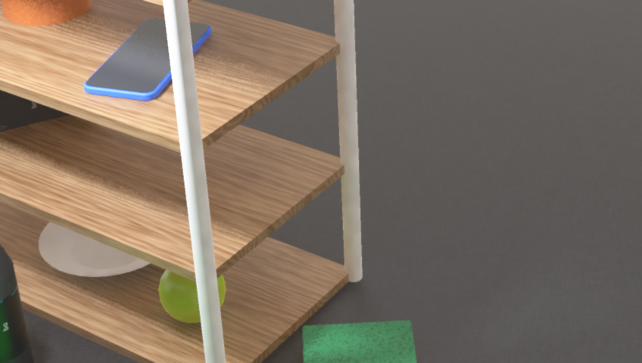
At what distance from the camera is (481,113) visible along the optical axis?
5.890ft

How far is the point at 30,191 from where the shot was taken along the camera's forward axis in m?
1.383

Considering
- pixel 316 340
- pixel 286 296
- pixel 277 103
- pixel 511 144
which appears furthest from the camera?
pixel 277 103

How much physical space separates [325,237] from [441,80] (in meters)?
0.416

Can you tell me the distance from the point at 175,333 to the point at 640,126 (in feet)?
2.356

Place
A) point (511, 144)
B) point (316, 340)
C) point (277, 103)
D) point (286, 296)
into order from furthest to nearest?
1. point (277, 103)
2. point (511, 144)
3. point (286, 296)
4. point (316, 340)

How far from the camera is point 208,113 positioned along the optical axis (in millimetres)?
1214

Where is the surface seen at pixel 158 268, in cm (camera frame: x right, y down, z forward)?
(-18.7, 10.0, 150.5)

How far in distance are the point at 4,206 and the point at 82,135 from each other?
212 mm

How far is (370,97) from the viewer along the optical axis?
184.6 centimetres

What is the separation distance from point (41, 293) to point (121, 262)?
0.322ft

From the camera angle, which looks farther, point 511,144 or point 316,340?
point 511,144

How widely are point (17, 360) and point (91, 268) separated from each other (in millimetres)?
187

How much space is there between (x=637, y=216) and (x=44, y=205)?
2.298 feet

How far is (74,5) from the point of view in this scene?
4.574 feet

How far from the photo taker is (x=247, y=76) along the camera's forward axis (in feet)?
4.176

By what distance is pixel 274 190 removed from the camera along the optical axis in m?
1.365

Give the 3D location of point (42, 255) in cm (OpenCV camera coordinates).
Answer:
(-32.0, 8.5, 150.1)

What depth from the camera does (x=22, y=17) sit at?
4.547 feet

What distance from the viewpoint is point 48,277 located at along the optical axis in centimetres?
149.9

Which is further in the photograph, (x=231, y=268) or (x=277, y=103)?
(x=277, y=103)

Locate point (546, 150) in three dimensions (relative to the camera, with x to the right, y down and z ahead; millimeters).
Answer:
(294, -41, 1707)

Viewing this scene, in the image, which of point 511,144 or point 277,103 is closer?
point 511,144
